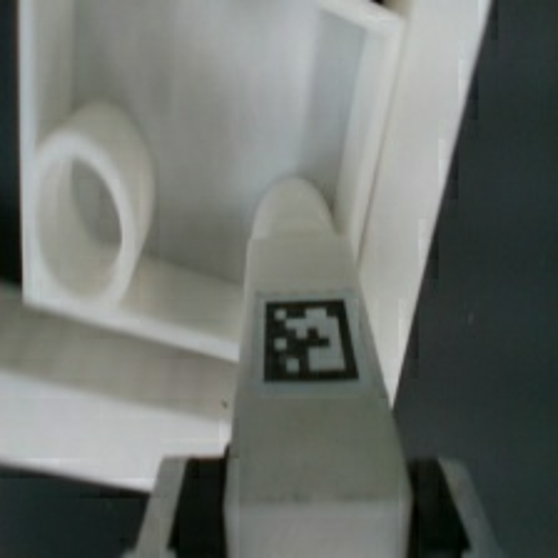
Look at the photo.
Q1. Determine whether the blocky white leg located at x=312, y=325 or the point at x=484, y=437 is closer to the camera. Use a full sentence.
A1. The nearer to the camera, of the blocky white leg located at x=312, y=325 and the point at x=484, y=437, is the blocky white leg located at x=312, y=325.

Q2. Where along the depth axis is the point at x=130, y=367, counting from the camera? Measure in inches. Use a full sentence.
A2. The point at x=130, y=367 has a depth from the camera of 5.6 inches.

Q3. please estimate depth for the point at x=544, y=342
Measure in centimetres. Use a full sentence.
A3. The camera sees the point at x=544, y=342 at a depth of 17.3 centimetres.

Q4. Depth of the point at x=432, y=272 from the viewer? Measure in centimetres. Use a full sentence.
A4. Relative to the camera, the point at x=432, y=272 sits at a depth of 16.1 centimetres.

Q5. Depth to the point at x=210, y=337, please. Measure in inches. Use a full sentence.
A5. The distance between the lens and the point at x=210, y=337 is 5.2 inches.

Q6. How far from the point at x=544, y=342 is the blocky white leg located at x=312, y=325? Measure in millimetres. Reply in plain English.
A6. Straight-line distance, the blocky white leg located at x=312, y=325 to the point at x=544, y=342: 139 millimetres.

